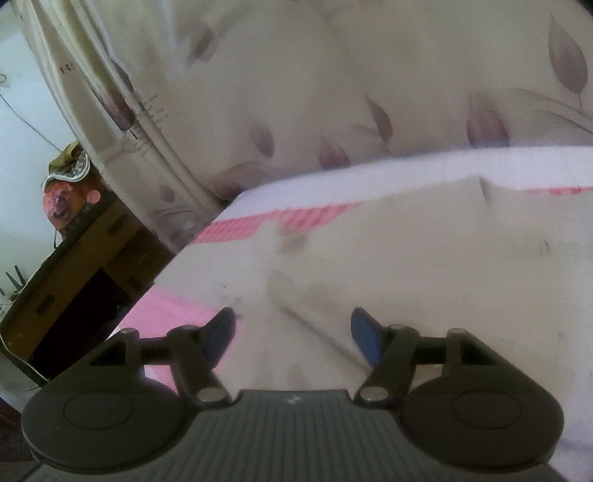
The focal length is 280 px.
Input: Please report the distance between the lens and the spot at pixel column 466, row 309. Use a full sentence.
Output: The camera depth at the spot at pixel column 466, row 309 is 155 millimetres.
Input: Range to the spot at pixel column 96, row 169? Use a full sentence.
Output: The camera depth at the spot at pixel column 96, row 169 is 772 millimetres.
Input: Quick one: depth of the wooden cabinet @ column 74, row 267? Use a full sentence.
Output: The range from the camera to the wooden cabinet @ column 74, row 267 is 740 millimetres.
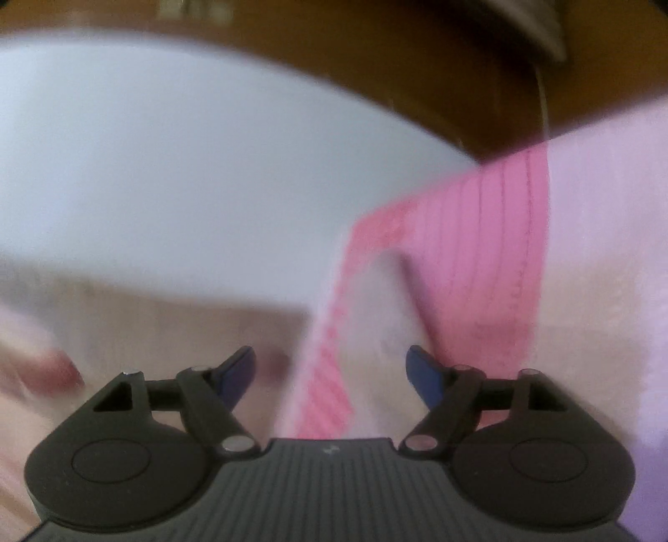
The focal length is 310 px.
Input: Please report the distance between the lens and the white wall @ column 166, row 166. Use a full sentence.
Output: The camera depth at the white wall @ column 166, row 166 is 424 millimetres.
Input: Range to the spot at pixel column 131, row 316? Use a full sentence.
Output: The camera depth at the spot at pixel column 131, row 316 is 396 millimetres.
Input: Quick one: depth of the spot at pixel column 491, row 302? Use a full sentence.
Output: The range from the camera to the spot at pixel column 491, row 302 is 154 millimetres.
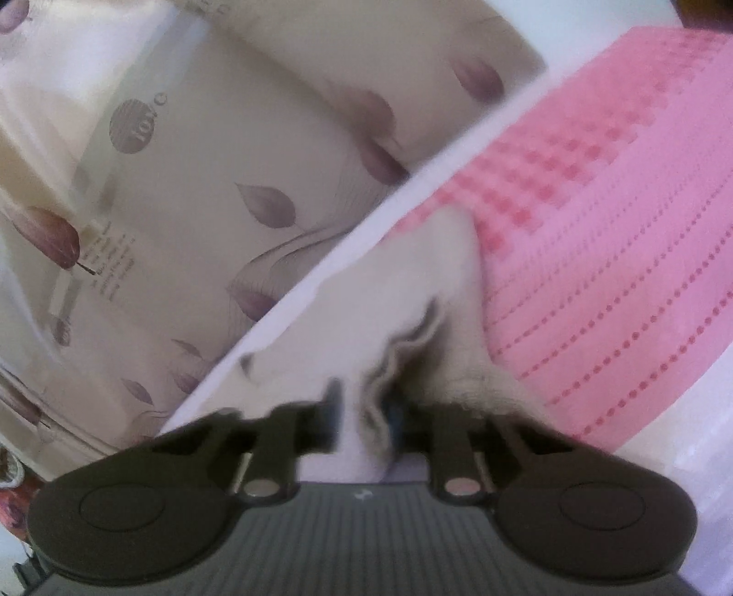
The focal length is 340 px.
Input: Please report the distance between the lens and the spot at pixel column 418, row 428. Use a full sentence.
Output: The camera depth at the spot at pixel column 418, row 428 is 83 millimetres.
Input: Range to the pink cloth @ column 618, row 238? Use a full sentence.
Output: The camera depth at the pink cloth @ column 618, row 238 is 130 millimetres.
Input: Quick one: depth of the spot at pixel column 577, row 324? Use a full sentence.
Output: The range from the camera to the spot at pixel column 577, row 324 is 125 millimetres.
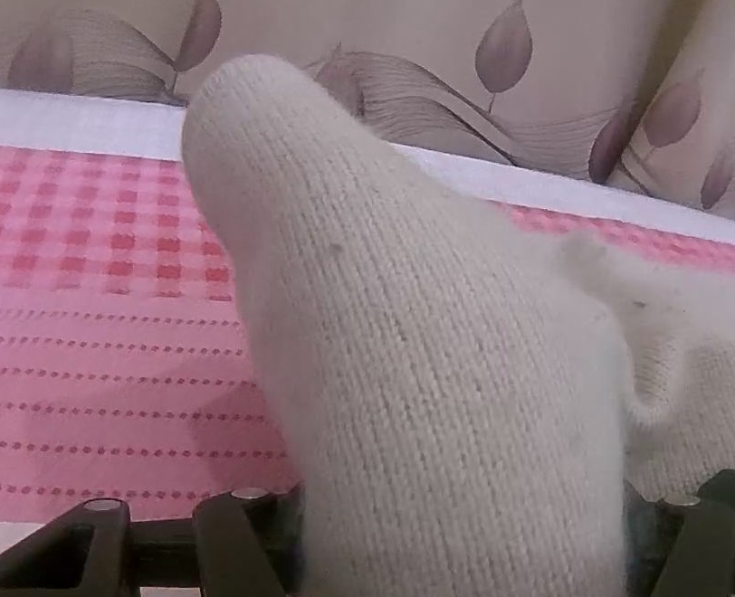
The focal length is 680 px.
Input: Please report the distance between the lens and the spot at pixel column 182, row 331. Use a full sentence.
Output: The camera depth at the spot at pixel column 182, row 331 is 300 millimetres.
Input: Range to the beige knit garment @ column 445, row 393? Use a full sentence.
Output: The camera depth at the beige knit garment @ column 445, row 393 is 96 millimetres.
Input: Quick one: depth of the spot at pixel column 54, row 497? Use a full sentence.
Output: The range from the camera to the spot at pixel column 54, row 497 is 211 millimetres.
